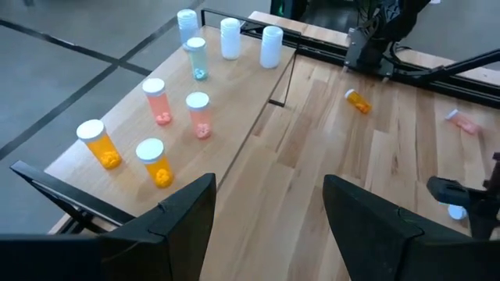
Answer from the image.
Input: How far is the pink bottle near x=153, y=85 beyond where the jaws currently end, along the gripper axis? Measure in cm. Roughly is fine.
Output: Around 22 centimeters.
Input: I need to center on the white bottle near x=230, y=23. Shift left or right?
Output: Left.
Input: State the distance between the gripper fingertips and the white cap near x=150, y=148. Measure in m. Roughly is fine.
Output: Around 0.18 meters.
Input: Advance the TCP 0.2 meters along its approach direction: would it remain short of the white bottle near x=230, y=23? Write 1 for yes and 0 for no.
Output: 1
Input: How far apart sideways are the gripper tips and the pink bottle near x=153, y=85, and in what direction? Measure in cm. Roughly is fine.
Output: Left 13 centimeters.
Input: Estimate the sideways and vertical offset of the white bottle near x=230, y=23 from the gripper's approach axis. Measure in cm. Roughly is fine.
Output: Left 5 centimeters and up 10 centimeters.
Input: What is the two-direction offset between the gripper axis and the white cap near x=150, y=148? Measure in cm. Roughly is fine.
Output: Left 11 centimeters and down 4 centimeters.
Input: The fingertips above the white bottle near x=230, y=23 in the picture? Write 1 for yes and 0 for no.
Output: 0.
